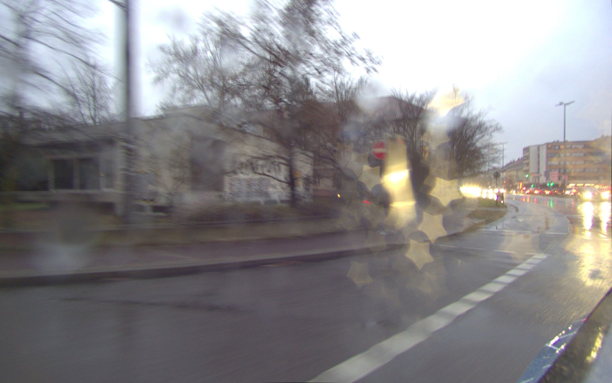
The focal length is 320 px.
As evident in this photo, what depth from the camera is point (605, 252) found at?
7.66 meters

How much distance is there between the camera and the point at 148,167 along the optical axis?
16.9 metres

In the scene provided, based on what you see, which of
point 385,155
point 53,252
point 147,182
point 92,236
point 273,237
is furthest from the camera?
point 147,182

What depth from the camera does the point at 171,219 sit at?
27.8 feet

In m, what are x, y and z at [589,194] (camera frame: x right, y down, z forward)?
(31.54, 0.71, 34.66)

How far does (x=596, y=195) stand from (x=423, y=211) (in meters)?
31.4

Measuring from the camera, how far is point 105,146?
1112 cm

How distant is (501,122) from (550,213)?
48.0ft

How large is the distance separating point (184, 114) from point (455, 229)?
13595 millimetres

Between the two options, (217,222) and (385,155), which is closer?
(217,222)

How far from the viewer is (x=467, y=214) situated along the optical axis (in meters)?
17.6

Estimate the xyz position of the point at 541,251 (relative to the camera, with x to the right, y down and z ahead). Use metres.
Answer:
(5.98, 1.52, 7.90)

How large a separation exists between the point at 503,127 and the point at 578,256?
28389 mm

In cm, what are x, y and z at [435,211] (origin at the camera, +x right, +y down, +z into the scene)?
(791, 133, 1880)

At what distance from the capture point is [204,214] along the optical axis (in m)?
8.71

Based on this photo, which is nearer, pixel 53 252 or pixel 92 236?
pixel 53 252

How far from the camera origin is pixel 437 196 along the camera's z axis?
20084 mm

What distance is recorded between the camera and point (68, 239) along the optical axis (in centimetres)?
734

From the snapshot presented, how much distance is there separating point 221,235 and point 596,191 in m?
42.9

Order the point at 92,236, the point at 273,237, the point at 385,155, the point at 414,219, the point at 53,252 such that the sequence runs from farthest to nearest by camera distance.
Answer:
the point at 414,219 > the point at 385,155 > the point at 273,237 > the point at 92,236 > the point at 53,252

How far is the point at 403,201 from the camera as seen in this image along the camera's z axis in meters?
14.0

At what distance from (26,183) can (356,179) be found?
3099 centimetres

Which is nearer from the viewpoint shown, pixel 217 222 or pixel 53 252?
pixel 53 252
